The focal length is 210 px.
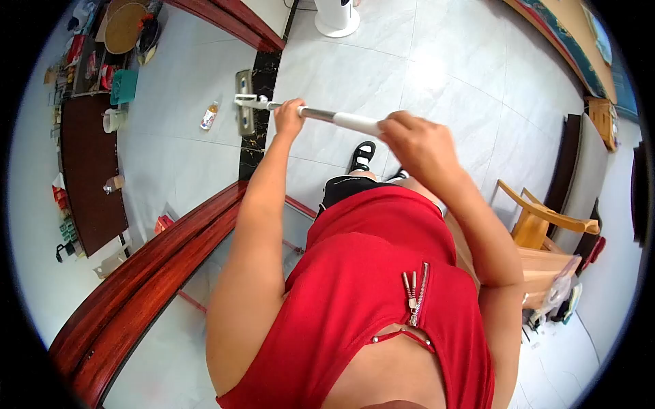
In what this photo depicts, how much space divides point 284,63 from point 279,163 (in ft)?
3.340

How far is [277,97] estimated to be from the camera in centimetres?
117.8

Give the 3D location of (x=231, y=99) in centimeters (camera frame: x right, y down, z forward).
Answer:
(-64.6, -62.4, 118.9)

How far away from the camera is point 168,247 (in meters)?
0.625

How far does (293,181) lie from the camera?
52.80 inches

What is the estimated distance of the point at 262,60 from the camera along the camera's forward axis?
3.623 ft

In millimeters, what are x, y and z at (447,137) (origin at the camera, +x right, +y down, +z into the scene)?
(149, -70, 224)

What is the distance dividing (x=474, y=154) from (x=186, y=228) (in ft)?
5.853

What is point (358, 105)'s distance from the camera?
3.764 feet

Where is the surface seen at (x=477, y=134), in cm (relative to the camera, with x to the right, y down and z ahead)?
(104.0, -41.0, 115.0)

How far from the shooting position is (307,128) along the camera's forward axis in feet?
4.092

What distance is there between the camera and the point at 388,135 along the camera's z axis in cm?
26.8

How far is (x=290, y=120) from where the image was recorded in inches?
19.33

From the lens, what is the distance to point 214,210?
947 mm

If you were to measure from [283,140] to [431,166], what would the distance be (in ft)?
1.105

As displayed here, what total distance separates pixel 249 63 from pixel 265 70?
0.134m
